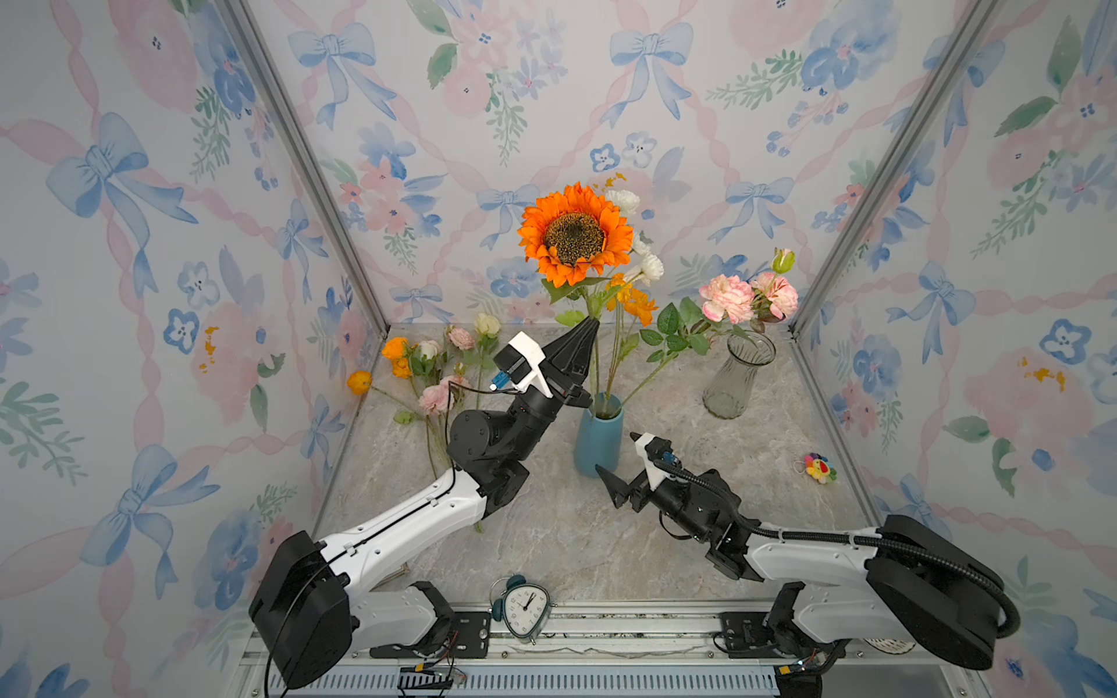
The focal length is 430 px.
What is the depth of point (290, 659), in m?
0.404
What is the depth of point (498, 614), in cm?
74.6
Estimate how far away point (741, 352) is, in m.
0.955
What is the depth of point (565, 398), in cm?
51.3
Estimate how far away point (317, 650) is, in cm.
42.1
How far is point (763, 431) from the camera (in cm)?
102.7
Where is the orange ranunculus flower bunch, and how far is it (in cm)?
(394, 348), 111.8 cm
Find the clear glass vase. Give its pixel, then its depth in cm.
(726, 394), 106.5 cm
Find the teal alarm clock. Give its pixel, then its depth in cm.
(525, 606), 75.3 cm
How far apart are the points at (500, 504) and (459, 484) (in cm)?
6.5
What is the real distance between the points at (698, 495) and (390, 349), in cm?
84.4
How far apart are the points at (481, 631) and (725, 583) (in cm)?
45.4
